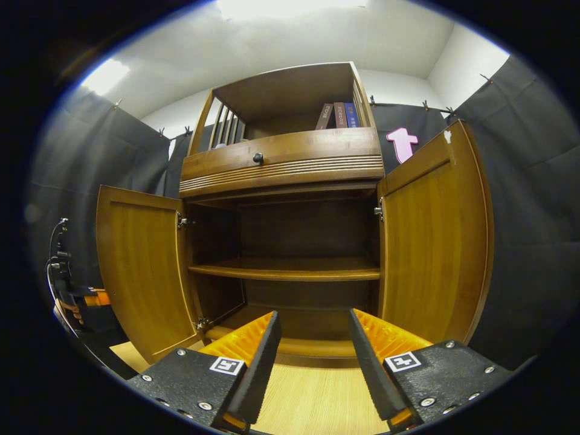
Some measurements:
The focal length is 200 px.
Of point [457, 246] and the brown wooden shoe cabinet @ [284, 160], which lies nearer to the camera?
point [457, 246]

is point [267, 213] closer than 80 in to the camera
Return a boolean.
True

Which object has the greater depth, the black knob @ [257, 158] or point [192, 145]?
point [192, 145]

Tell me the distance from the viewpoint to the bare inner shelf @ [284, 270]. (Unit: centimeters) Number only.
51.3

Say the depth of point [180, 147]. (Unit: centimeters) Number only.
118.4

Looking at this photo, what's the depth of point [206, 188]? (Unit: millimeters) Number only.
498

